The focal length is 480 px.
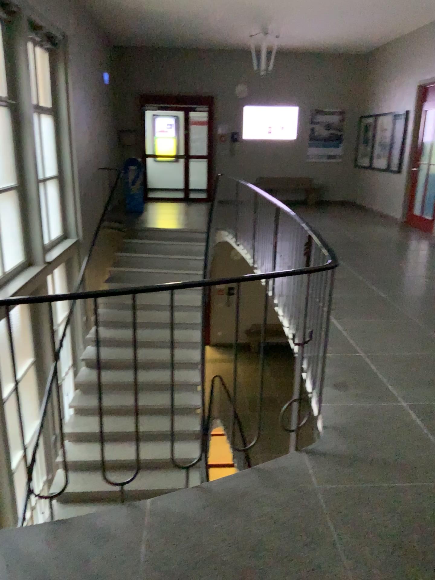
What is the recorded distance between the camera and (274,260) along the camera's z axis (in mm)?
4316

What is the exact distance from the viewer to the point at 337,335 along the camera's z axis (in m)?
3.74

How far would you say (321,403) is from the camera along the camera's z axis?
2748 mm

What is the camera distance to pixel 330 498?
202 centimetres

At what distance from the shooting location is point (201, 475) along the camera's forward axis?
2.13 m

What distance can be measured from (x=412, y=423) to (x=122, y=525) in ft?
5.21

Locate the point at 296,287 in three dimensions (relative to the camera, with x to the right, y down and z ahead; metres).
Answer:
(0.70, 0.04, 4.19)

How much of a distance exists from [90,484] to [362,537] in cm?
107

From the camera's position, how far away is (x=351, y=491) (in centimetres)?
206

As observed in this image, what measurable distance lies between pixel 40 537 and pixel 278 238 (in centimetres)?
306

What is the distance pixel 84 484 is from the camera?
1.94m

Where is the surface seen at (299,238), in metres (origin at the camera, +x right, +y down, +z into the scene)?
(0.70, -0.39, 4.09)

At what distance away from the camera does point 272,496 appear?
6.63ft

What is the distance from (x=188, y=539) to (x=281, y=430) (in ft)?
2.56

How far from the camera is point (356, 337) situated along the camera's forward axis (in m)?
3.71

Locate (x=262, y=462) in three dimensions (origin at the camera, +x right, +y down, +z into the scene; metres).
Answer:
(0.22, 0.83, 2.25)
